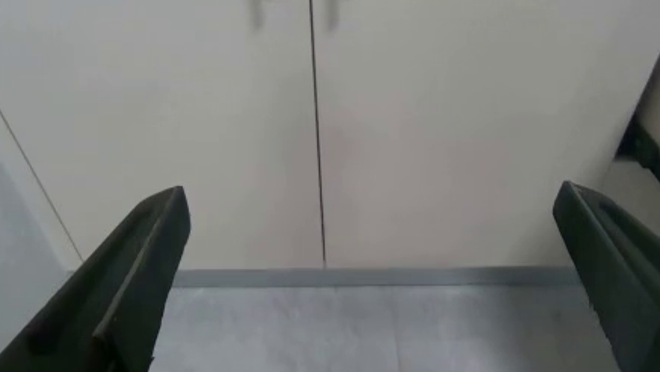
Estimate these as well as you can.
Query: depth of the cabinet doors at [310, 99]
(Unit: inches) Digits only.
Result: 25.1
Query: What depth would a depth sensor at the camera report for the spot at [213, 32] in inches? Digits only.
Result: 22.9
Query: Between the spot at [582, 94] and the spot at [346, 250], which is at greater depth?
Result: spot at [346, 250]
Query: Work out how far the spot at [213, 32] is from the cabinet doors at [310, 99]. (Unit: inches) Digits only.
Result: 5.4
Query: How distant is the spot at [582, 94] from the spot at [346, 250] in inches? Digits only.
Result: 16.2
Query: Which is further off, the spot at [434, 257] or the spot at [33, 144]?
Result: spot at [434, 257]
